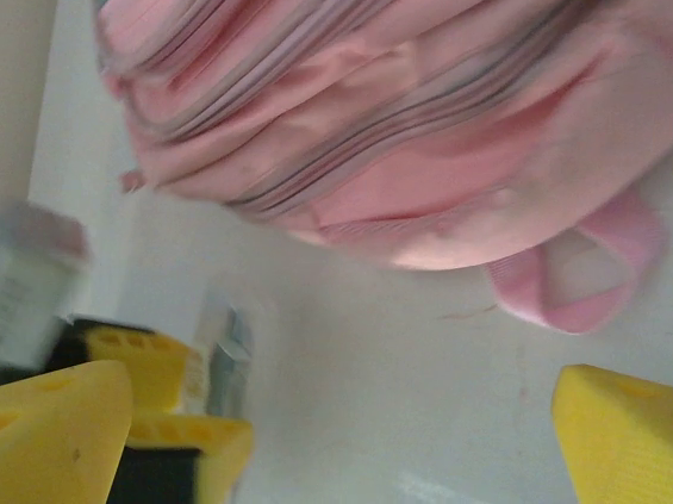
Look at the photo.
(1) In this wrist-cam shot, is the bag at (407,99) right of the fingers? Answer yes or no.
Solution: Yes
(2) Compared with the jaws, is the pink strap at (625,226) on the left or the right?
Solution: Right
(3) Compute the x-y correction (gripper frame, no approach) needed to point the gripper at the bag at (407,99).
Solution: Right 2.2 cm / up 3.6 cm
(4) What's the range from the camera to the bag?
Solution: 16.0 cm
